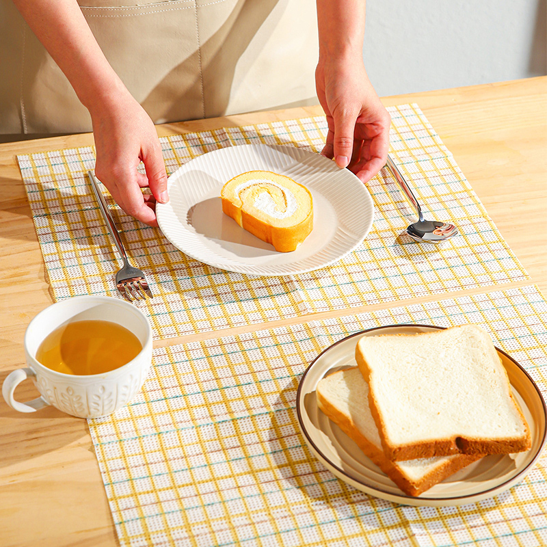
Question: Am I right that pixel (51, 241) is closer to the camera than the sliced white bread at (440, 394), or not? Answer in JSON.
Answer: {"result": false}

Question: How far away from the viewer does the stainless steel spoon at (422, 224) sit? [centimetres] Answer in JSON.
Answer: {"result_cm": 93.8}

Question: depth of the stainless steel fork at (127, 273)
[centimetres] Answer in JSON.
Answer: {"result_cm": 88.5}

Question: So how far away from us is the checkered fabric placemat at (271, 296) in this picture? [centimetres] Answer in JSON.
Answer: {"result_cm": 88.2}

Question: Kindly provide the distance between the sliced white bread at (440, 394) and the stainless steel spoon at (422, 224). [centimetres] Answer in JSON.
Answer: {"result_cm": 23.3}

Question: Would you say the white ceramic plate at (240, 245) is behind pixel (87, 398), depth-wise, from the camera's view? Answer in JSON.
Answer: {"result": true}

